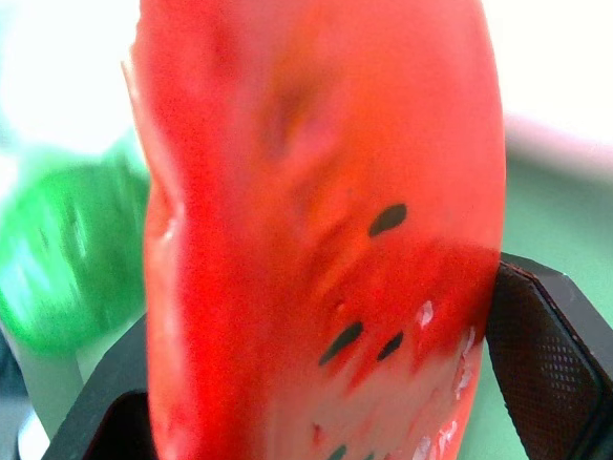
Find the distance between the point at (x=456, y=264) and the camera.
Approximately 3.0 in.
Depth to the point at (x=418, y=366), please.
Approximately 2.9 in.
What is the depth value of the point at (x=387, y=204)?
Approximately 2.5 in.
